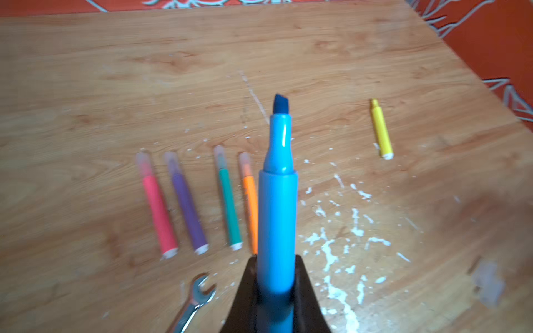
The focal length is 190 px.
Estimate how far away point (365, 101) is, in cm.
36.9
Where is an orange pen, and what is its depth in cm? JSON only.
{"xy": [245, 161], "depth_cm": 27.1}
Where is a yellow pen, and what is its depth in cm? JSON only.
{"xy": [384, 140], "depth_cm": 32.1}
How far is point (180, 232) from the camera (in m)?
0.23
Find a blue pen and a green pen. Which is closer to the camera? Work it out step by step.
Blue pen: pixel (278, 176), depth ≈ 6.6 cm
Green pen: pixel (236, 242), depth ≈ 22.4 cm
Comparison: 6.6 < 22.4
Closer to the camera: blue pen
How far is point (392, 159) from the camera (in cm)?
32.1
